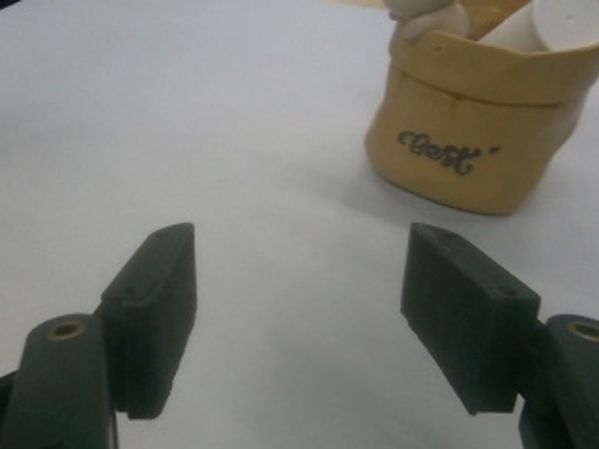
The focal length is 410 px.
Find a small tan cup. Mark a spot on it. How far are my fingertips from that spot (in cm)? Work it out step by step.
Where the fingertips would meet: pixel (297, 248), depth ≈ 11.2 cm
Small tan cup: pixel (480, 111), depth ≈ 14.8 cm
Ahead = object depth - fingertip depth = 14.8 - 11.2 = 3.6 cm
Right of the fingertips ≈ 6.9 cm
Down from the fingertips ≈ -4.8 cm
Distance = √(ahead² + right² + down²) = √(3.6² + 6.9² + (-4.8)²) = 9.1 cm
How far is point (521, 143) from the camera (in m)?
0.152
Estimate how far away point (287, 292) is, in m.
0.170
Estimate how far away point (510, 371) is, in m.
0.071
